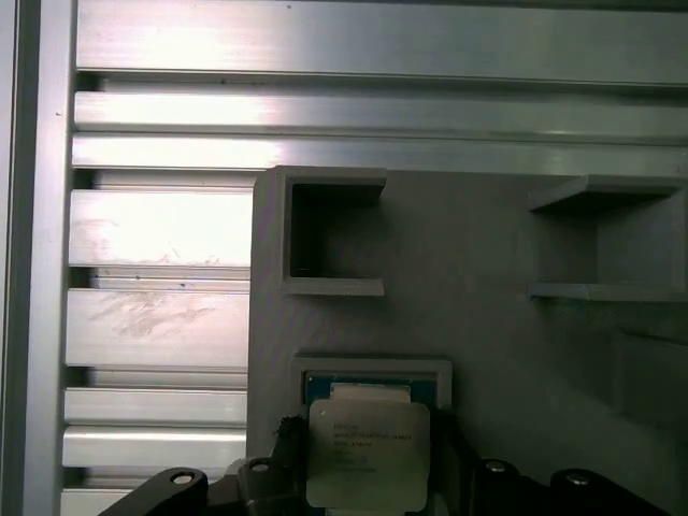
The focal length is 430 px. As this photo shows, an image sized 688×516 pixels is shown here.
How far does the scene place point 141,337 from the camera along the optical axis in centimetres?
17.0

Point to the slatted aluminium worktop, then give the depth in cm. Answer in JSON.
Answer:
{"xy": [162, 226], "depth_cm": 17.1}

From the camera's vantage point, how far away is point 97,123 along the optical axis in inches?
6.78

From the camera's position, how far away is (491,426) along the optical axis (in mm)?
164

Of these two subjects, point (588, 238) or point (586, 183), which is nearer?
point (586, 183)

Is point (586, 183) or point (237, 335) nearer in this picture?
point (586, 183)

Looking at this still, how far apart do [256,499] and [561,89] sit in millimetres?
185

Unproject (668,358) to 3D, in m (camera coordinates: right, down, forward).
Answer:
(0.109, 0.032, 0.141)

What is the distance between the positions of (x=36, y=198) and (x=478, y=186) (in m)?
0.18

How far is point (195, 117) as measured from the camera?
0.17m

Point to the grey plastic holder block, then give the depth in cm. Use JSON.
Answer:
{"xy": [484, 324], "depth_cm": 16.5}

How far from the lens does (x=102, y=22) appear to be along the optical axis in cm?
17.3

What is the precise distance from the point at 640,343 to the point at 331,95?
0.495 ft

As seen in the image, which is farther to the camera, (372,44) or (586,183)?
(372,44)

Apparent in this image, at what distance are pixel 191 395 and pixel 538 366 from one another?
0.14 meters

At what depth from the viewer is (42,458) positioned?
0.17m

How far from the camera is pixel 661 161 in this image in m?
0.17

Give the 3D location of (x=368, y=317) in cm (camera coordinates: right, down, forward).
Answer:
(1.0, 2.1, 16.5)

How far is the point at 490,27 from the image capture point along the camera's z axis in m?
0.17
